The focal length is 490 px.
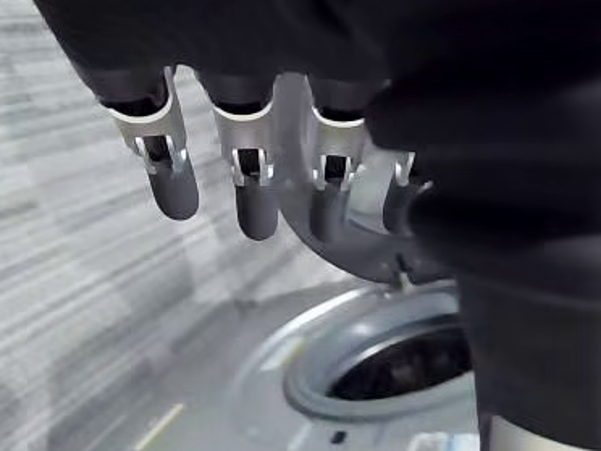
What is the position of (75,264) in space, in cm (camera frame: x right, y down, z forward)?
(-32.1, 5.9, 73.2)

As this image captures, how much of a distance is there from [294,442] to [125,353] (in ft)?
1.253

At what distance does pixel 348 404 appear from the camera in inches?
19.28

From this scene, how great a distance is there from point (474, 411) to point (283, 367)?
33.1 centimetres

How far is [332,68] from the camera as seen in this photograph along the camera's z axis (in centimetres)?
7.2

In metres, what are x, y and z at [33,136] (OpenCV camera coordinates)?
(-0.369, -0.118, 0.747)

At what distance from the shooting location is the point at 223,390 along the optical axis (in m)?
0.669

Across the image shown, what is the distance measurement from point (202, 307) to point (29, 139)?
1.146ft

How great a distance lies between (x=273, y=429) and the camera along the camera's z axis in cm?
50.6

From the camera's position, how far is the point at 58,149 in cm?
76.9

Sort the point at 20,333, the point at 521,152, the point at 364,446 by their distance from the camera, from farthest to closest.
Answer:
the point at 20,333 → the point at 364,446 → the point at 521,152

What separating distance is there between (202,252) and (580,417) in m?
0.859

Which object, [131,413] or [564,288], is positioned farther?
[131,413]

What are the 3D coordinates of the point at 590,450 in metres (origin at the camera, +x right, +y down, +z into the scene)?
(0.049, 0.037, 0.073)

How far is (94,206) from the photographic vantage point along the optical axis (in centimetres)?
78.1

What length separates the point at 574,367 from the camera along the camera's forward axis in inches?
2.51

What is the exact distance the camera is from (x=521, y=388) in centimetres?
7.2

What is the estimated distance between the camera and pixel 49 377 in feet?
2.157

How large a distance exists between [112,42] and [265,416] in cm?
52.7

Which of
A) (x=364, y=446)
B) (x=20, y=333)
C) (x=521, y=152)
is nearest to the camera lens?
(x=521, y=152)

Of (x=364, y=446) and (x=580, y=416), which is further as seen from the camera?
(x=364, y=446)

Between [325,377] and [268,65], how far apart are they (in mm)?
579
